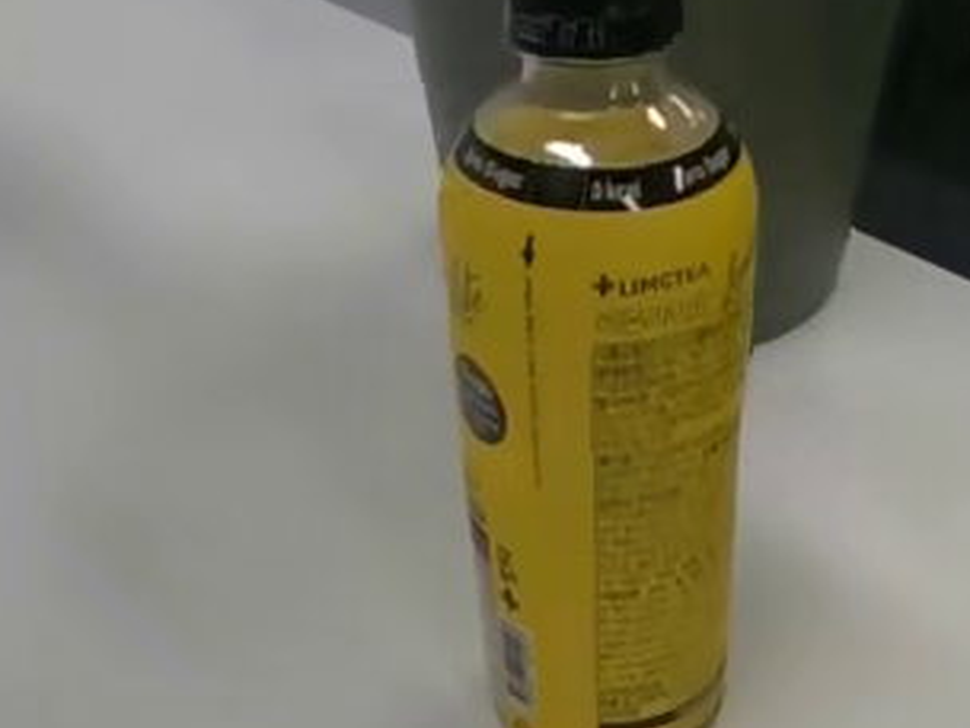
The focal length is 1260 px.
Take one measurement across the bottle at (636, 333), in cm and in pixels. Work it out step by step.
Actual span ≈ 5.8 cm
Edge pixels: (454, 333), (748, 333)
Apparent span = 748 − 454 = 294 px
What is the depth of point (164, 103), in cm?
64.9
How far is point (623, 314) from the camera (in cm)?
22.9
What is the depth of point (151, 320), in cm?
49.4
